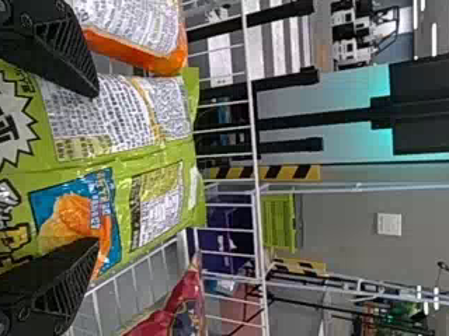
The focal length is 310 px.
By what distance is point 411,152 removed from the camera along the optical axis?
114.4cm

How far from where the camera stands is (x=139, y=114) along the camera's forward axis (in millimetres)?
206

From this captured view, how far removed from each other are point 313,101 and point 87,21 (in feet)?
6.242

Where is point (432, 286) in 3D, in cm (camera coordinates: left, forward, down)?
(-116.5, 172.0, 66.4)

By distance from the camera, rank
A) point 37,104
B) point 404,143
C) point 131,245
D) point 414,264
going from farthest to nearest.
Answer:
point 414,264, point 404,143, point 131,245, point 37,104

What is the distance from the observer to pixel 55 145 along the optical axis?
150 mm

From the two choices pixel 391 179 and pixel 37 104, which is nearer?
pixel 37 104

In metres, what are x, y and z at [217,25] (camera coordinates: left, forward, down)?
(0.040, 1.517, -0.716)

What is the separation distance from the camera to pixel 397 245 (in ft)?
5.839

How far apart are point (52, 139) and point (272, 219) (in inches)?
66.03

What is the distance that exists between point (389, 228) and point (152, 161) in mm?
1902

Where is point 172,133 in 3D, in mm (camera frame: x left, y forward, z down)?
(41, 242, -28)

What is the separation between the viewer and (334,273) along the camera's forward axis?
6.417 feet

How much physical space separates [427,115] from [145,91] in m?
1.068

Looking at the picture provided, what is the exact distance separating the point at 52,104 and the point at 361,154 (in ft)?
6.334

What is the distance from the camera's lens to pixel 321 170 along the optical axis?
6.344 feet

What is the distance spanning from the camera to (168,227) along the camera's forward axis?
0.252 m

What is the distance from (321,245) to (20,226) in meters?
2.036

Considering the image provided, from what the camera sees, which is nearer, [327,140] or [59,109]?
[59,109]

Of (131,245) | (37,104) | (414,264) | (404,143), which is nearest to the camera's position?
(37,104)

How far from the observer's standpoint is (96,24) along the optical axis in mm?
194

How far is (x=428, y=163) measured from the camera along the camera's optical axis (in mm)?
1686

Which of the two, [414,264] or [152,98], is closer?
[152,98]
